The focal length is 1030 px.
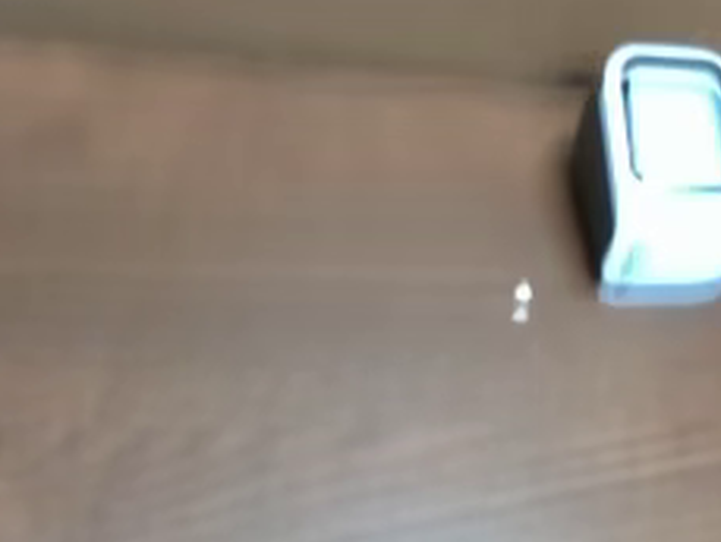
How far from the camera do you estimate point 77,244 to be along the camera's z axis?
0.57 meters

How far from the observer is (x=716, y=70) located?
0.59 m

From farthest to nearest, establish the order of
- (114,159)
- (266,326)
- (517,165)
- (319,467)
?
1. (517,165)
2. (114,159)
3. (266,326)
4. (319,467)

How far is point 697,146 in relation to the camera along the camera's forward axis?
57.7 cm

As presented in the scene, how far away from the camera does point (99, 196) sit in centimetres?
58.9

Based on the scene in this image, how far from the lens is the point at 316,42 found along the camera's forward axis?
661mm

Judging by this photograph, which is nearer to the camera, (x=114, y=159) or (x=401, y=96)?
(x=114, y=159)

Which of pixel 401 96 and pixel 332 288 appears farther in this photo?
pixel 401 96

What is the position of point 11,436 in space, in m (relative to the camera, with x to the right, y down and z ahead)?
(-0.164, 0.079, 0.505)

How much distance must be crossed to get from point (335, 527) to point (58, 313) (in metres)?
0.18

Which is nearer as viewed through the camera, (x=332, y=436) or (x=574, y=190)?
(x=332, y=436)

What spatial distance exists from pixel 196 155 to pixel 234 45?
89mm

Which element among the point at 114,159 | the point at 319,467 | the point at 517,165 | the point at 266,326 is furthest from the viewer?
the point at 517,165

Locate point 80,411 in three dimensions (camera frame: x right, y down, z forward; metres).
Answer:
(-0.135, 0.069, 0.517)

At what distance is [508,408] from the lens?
55.1cm

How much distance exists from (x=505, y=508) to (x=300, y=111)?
27.7 cm

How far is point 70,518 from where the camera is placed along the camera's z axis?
0.49 meters

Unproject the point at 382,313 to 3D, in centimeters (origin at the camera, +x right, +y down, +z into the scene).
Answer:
(1.3, 2.4, 57.4)

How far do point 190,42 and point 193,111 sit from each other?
0.05m

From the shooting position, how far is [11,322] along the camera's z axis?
1.764ft

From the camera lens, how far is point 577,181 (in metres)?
0.64

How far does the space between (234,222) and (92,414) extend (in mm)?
137

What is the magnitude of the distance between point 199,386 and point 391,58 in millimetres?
263
